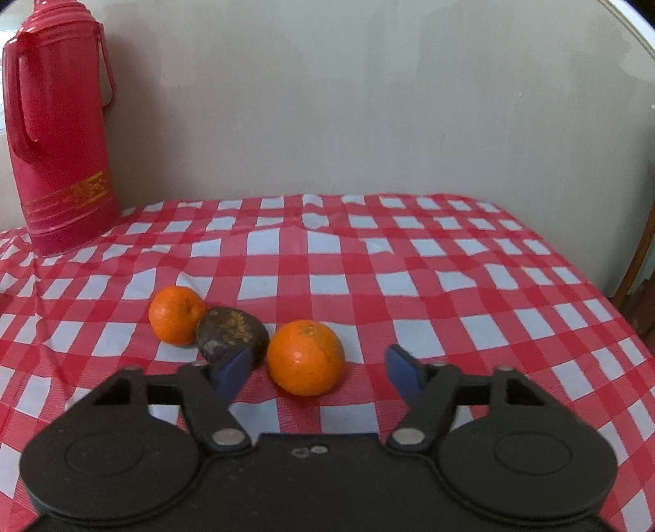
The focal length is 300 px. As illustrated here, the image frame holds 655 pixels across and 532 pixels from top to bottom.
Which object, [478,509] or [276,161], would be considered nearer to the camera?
[478,509]

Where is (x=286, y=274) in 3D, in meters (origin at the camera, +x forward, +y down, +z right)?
(0.258, -0.003, -0.028)

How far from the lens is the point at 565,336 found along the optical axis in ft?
0.63

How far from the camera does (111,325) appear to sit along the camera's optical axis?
19.6 centimetres

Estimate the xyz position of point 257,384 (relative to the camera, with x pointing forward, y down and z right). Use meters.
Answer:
(0.165, 0.061, -0.036)

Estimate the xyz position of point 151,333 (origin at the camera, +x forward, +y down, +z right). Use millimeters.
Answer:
(194, 40, -121)

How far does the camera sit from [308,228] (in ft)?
1.03

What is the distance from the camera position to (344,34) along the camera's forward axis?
0.31m

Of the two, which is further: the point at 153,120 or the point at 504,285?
the point at 153,120

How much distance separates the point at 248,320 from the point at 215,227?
181 mm

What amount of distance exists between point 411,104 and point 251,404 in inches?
16.40

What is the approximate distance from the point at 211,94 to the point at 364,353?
0.38 meters

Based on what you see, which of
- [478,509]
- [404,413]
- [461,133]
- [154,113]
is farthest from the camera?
[461,133]

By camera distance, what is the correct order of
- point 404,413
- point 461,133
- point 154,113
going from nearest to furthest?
1. point 404,413
2. point 154,113
3. point 461,133

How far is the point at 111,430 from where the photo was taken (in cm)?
4.9

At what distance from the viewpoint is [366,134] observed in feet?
1.29

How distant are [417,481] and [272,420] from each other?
11.8cm

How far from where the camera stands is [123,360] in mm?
171

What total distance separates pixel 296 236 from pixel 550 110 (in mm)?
507

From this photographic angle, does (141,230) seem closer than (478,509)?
No

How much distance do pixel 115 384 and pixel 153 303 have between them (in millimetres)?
115

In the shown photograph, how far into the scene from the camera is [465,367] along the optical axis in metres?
0.18

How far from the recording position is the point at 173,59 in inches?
11.88
